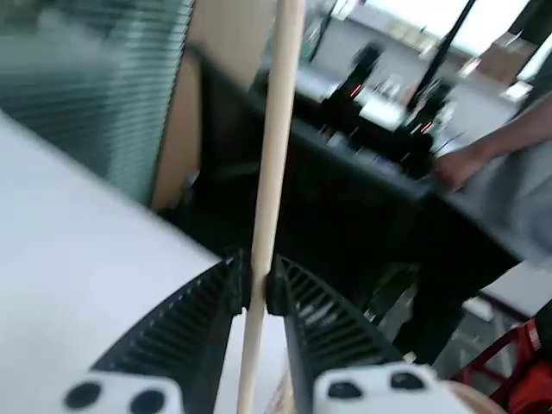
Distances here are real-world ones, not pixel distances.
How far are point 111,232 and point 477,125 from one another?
1.969 metres

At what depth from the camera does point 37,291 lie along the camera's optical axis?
1.313 ft

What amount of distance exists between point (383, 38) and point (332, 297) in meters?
2.276

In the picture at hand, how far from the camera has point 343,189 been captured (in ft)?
2.070

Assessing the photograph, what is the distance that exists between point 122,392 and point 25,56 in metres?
0.891

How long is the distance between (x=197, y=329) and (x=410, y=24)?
7.498 feet

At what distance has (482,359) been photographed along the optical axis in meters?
1.486

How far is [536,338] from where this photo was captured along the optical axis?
1.237 m

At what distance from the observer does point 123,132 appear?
1.039 meters

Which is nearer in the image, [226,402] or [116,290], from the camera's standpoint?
[226,402]

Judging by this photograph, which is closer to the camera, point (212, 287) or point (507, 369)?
point (212, 287)

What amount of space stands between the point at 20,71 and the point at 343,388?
909 millimetres

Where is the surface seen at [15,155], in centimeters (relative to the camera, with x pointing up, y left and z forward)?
(7.5, 38.8, 56.7)

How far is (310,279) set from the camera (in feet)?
0.380

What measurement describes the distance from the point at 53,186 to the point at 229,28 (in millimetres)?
742

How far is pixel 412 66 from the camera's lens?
2090 mm

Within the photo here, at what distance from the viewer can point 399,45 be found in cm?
208.8

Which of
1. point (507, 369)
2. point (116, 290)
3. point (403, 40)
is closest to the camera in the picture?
point (116, 290)

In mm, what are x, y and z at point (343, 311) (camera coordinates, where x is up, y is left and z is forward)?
(-27, -16, 102)

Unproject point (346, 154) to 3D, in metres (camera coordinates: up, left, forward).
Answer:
(0.082, -0.100, 0.606)

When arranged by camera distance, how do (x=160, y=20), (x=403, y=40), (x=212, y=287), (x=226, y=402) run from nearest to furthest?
(x=212, y=287), (x=226, y=402), (x=160, y=20), (x=403, y=40)

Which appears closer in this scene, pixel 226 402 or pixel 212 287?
pixel 212 287

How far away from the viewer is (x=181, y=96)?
1.144 meters
